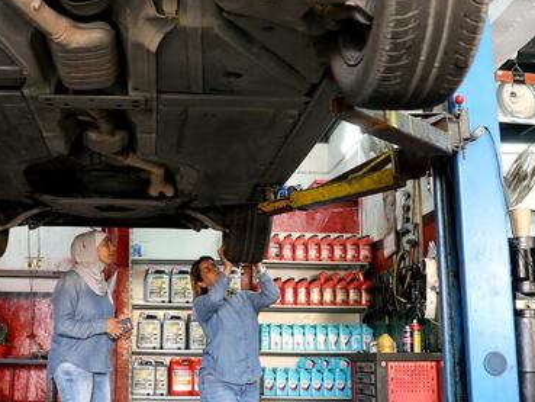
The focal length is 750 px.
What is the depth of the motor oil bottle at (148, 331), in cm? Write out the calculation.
Edge pixels: (148, 312), (149, 350)
Real size ~ 30.8 cm
Size in the image = sqrt((149 - 148)**2 + (350 - 312)**2) = 38 px
Depth = focal length * real size / size in the image = 750 * 30.8 / 38 = 607.9 cm
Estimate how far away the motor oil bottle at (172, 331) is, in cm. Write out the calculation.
Edge pixels: (174, 313), (174, 350)
Real size ~ 30.2 cm
Size in the image = 350 - 313 = 37 px
Depth = focal length * real size / size in the image = 750 * 30.2 / 37 = 612.2 cm
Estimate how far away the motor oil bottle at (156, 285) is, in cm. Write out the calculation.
Edge pixels: (156, 267), (156, 304)
Real size ~ 30.7 cm
Size in the image = 304 - 267 = 37 px
Depth = focal length * real size / size in the image = 750 * 30.7 / 37 = 622.3 cm
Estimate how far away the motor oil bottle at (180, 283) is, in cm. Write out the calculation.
Edge pixels: (179, 267), (179, 304)
Real size ~ 30.8 cm
Size in the image = 304 - 267 = 37 px
Depth = focal length * real size / size in the image = 750 * 30.8 / 37 = 624.3 cm
